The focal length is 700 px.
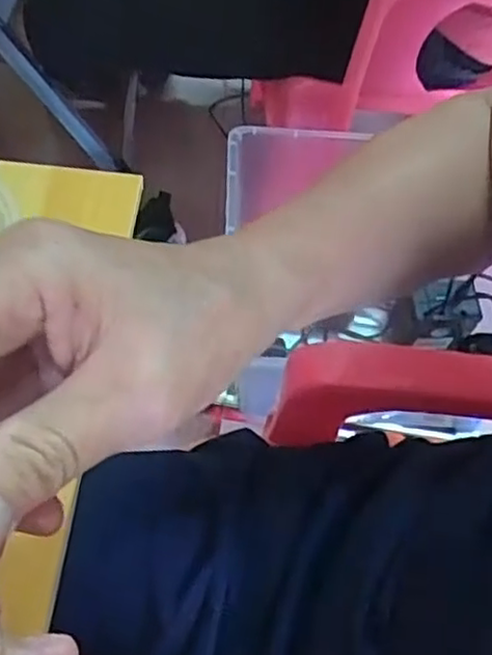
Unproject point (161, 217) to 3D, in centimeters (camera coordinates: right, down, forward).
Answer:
(-12.5, -16.3, 101.5)

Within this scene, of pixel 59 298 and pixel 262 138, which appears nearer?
pixel 59 298

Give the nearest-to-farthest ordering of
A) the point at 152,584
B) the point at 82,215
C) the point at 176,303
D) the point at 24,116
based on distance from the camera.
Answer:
1. the point at 176,303
2. the point at 152,584
3. the point at 82,215
4. the point at 24,116

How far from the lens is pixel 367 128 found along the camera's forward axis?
0.900 metres

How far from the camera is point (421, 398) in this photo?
1.394 ft

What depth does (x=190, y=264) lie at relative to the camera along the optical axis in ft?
0.677

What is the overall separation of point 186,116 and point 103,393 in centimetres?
118.6

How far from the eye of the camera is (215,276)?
0.690ft

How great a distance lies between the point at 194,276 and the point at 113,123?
118.2 centimetres

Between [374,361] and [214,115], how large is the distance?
0.964m

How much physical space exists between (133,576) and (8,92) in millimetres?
1062

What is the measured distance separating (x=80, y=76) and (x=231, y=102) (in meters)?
0.273

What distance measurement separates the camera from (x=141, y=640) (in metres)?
0.410

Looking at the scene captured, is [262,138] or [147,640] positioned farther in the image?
[262,138]

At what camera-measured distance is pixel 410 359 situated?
0.426 m

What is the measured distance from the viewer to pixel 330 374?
425mm

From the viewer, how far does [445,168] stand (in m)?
0.317

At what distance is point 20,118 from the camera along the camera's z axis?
1290mm

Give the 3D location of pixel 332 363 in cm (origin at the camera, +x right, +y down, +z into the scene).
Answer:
(5.2, 2.1, 42.6)

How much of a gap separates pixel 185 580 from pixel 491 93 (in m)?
0.309

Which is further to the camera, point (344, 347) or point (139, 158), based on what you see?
point (139, 158)

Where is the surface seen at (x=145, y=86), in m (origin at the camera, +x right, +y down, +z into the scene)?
(-0.179, -0.431, 1.217)

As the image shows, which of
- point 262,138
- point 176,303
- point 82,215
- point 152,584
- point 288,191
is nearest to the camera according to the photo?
point 176,303
